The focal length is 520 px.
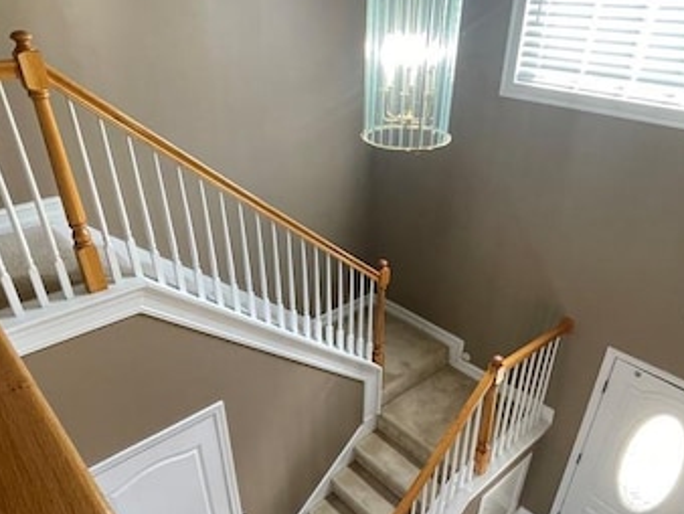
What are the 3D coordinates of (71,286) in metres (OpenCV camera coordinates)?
(-1.10, 0.14, 2.16)

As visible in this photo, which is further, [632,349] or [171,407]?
[632,349]

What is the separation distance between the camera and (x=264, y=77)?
11.8ft

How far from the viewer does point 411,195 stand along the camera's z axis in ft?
13.9

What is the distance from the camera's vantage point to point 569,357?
11.4ft

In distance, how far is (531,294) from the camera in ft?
11.8

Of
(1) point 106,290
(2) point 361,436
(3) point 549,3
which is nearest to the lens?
(1) point 106,290

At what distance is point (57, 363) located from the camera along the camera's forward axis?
213 centimetres

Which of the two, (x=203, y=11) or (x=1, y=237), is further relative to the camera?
(x=203, y=11)

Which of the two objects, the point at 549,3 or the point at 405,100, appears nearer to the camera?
the point at 405,100

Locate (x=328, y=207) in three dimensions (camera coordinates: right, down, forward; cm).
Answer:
(-10, -36, 427)

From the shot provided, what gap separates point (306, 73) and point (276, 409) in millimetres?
2285

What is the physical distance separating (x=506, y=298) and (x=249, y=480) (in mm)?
2188

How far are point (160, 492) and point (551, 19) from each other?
11.3ft

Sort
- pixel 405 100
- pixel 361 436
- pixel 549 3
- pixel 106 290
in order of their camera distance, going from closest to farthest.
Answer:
pixel 106 290, pixel 405 100, pixel 549 3, pixel 361 436

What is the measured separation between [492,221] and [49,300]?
2.78 m

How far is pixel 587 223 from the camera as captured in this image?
126 inches

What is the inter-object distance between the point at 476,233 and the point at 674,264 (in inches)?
51.4

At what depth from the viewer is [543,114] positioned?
10.8 feet

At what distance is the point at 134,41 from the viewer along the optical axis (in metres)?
3.02

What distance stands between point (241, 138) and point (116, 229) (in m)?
1.00

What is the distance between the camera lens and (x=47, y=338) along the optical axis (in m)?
2.06

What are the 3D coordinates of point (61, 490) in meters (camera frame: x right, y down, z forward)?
(-0.25, 0.21, 0.45)
